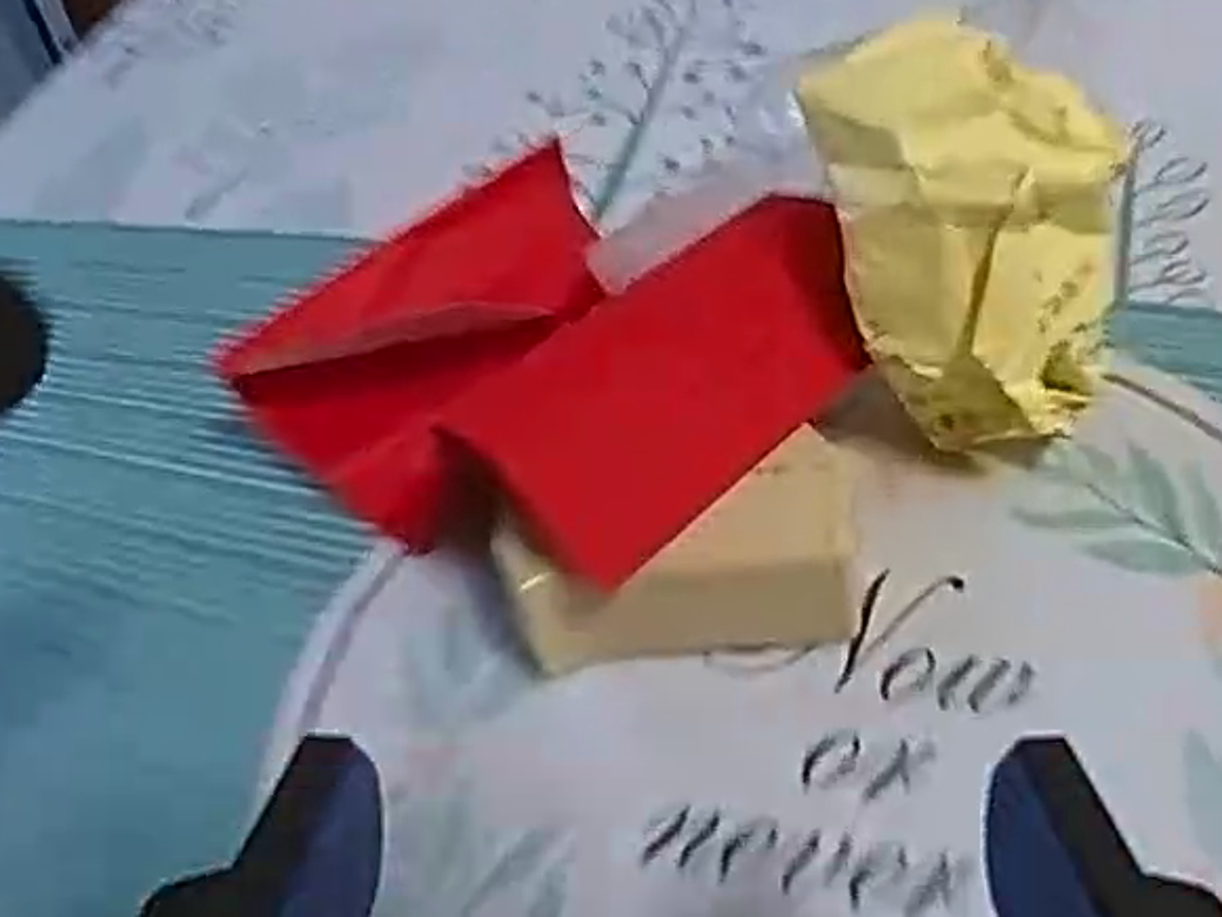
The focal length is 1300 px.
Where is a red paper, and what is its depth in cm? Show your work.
Pixel: (438, 312)
Edge pixels: (300, 464), (589, 272)
Apparent span = √((589 − 300)² + (464 − 272)²) = 347 px
Physical span ≈ 7.3 cm
Distance from the camera = focal length × physical span / apparent span = 1300 × 7.3 / 347 = 27.3 cm
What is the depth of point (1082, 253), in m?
0.213
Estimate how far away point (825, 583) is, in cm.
20.9
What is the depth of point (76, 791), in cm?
22.1
